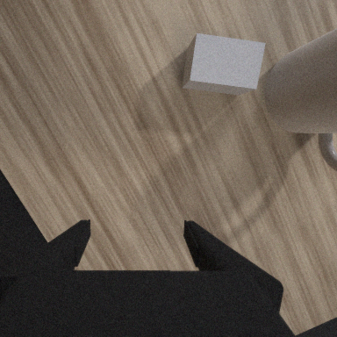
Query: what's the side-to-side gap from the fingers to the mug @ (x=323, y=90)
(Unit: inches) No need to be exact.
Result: Right 5 in
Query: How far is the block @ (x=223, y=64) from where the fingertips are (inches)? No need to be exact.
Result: About 6 in
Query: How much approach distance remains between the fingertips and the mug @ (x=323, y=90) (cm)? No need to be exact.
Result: About 2 cm
